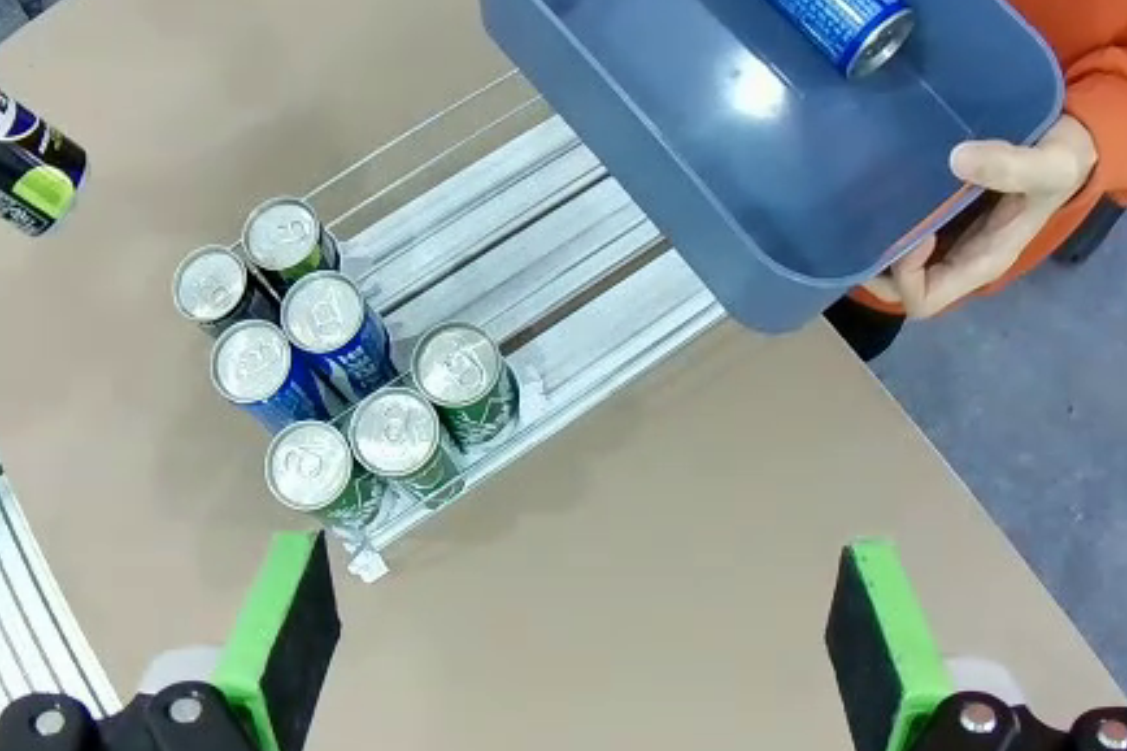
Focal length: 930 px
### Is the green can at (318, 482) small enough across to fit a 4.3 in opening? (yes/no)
Yes

